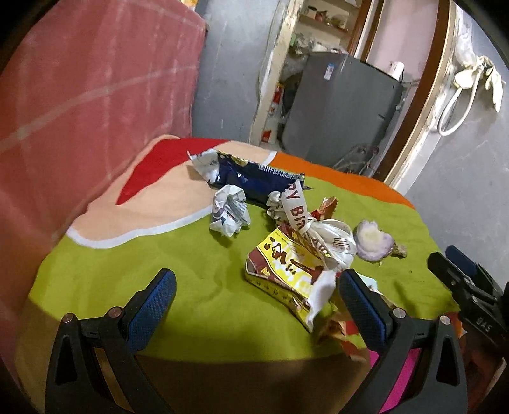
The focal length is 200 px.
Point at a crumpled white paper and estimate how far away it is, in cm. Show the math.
Pixel: (231, 210)
Edges: (228, 237), (235, 185)
Size in the image = √((235 − 228)² + (237 − 185)²) = 52 px
Real size ≈ 4.2 cm
Depth = focal length × real size ÷ size in the image = 200 × 4.2 ÷ 52 = 16.2 cm
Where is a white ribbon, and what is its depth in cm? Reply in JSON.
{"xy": [294, 204], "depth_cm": 15.6}
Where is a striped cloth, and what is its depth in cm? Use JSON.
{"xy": [127, 261], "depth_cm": 10.7}
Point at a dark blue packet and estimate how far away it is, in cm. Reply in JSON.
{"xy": [258, 183], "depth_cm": 18.9}
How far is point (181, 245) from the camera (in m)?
0.13
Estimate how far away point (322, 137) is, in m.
1.02
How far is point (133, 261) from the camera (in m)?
0.11
